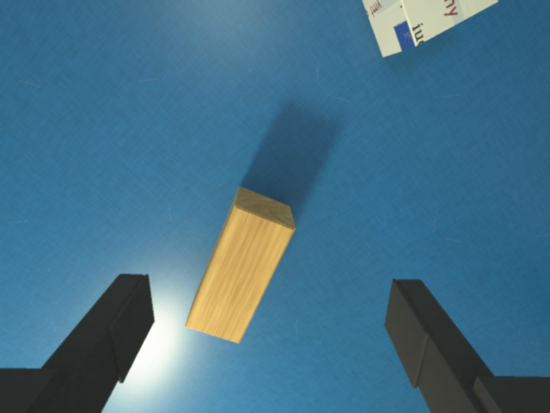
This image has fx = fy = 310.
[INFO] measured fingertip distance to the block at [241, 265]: 123 millimetres.
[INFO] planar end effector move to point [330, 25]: Right by 40 millimetres and up by 104 millimetres.
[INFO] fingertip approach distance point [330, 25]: 165 millimetres.
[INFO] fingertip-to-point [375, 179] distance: 184 millimetres.
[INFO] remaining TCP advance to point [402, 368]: 160 millimetres.
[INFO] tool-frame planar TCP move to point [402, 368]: Right by 133 millimetres and down by 206 millimetres.
